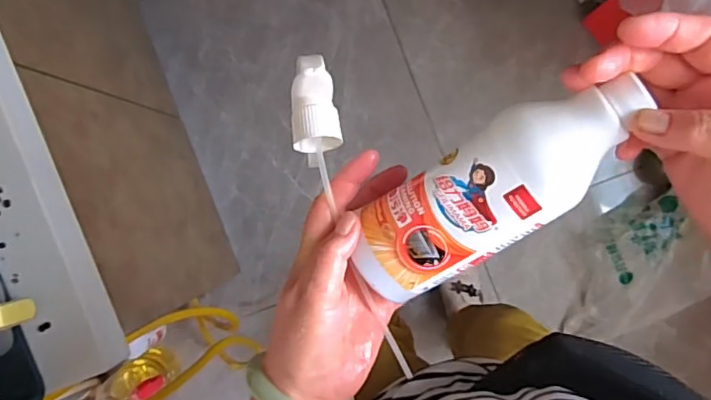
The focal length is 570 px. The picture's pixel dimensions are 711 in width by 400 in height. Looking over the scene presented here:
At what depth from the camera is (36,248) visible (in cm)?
56.9

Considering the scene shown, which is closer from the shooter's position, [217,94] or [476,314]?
[476,314]

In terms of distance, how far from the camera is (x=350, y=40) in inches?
53.17

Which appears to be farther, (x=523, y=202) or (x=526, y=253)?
(x=526, y=253)

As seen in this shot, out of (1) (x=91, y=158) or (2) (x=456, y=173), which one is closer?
(2) (x=456, y=173)

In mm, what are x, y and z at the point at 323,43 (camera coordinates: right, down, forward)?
(-77, -370, 1349)

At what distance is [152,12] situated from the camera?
132.7cm

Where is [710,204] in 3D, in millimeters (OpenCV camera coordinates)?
(195, 3, 317)

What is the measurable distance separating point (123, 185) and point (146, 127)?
18.8 centimetres

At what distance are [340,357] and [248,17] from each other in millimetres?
1144

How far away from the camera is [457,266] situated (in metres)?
0.343

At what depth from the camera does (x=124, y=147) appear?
0.893m

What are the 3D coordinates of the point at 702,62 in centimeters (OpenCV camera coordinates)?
(17.3, -6.8, 28.9)

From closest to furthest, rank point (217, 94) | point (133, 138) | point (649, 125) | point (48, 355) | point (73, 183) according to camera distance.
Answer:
1. point (649, 125)
2. point (48, 355)
3. point (73, 183)
4. point (133, 138)
5. point (217, 94)

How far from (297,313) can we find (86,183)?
0.526m

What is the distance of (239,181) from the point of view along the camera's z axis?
4.386 feet

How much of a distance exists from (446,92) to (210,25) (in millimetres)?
574

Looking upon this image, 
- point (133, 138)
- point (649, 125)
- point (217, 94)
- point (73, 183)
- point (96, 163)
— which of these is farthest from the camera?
point (217, 94)

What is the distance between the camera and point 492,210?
317 millimetres

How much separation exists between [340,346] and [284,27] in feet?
3.551

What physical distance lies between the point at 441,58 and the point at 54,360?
102.0cm

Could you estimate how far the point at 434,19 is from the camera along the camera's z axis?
1.317m

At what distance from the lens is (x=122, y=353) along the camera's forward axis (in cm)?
59.9
